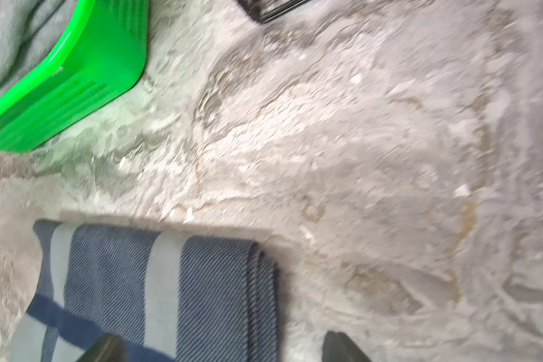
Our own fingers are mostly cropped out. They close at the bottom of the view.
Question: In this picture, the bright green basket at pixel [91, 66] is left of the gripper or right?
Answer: left

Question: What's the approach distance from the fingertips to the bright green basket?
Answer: 25.2 centimetres

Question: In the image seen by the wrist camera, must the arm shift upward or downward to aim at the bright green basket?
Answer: up

